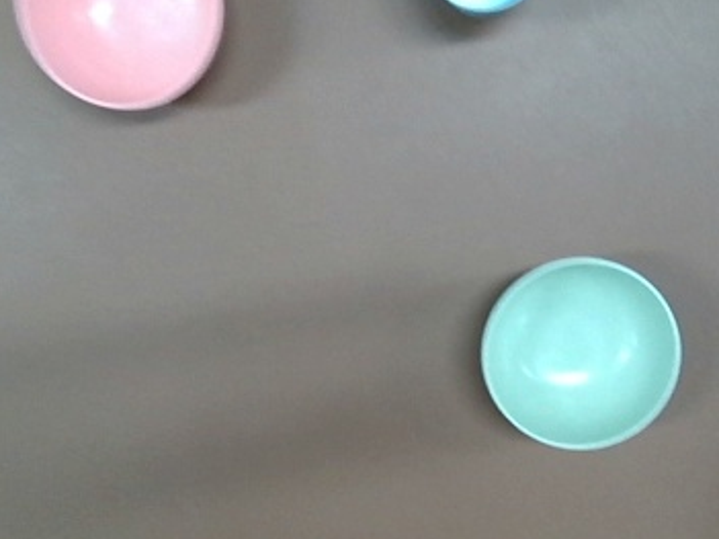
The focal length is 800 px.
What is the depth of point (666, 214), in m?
0.574
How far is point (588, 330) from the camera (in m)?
0.590
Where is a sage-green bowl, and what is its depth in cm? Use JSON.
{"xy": [582, 353], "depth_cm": 59.4}
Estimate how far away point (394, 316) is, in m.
0.598
